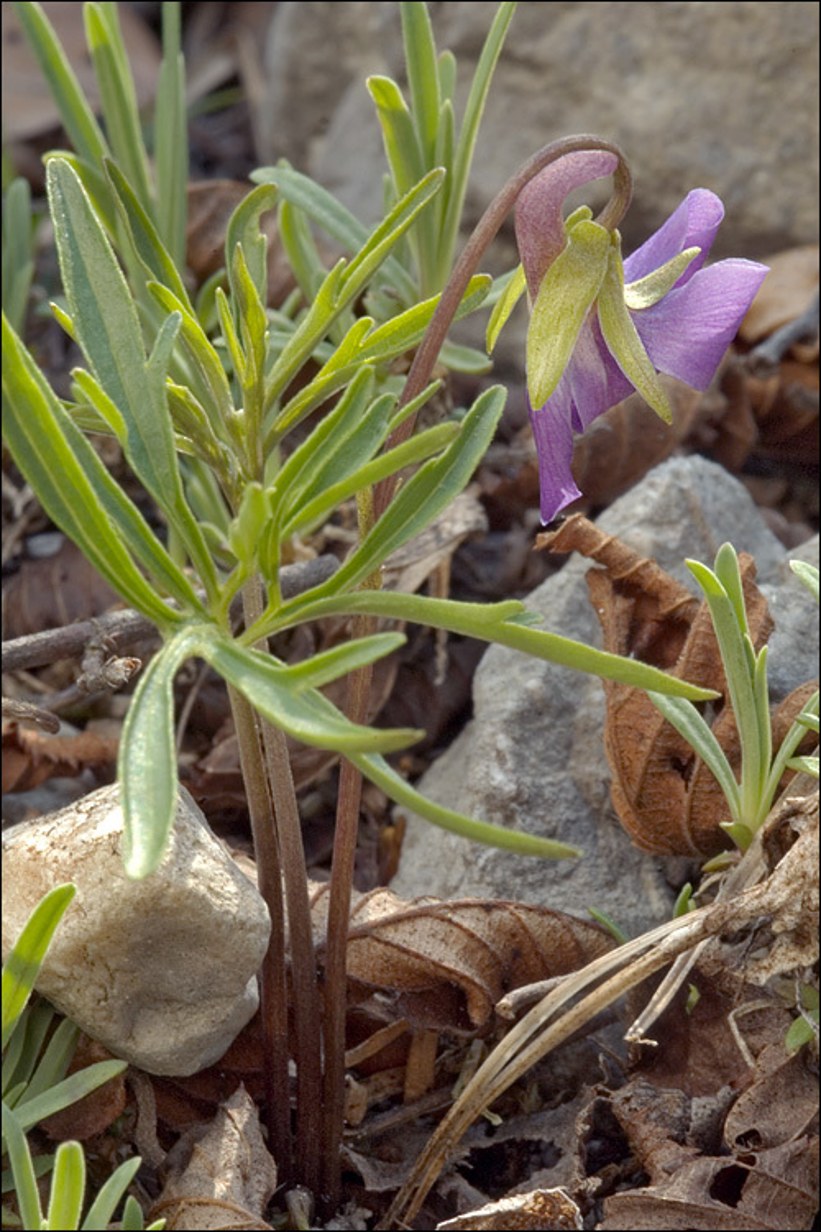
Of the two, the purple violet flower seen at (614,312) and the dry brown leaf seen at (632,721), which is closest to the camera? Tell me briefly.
the purple violet flower
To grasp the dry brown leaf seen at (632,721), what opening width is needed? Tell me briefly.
It measures about 1.2 cm.
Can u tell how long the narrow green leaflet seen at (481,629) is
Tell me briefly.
Around 2.4 cm, longest side.
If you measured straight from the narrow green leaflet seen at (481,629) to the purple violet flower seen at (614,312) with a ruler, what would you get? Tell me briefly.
2.5 cm or so.
